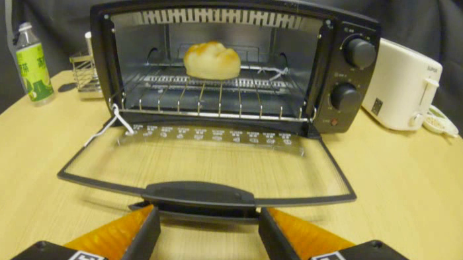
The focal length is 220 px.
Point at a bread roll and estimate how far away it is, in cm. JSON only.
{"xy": [210, 60], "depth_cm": 23.9}
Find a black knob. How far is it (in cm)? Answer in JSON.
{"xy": [360, 52], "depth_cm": 17.6}
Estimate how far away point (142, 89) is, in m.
0.301
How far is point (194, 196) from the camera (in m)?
0.145
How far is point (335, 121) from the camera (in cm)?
24.5
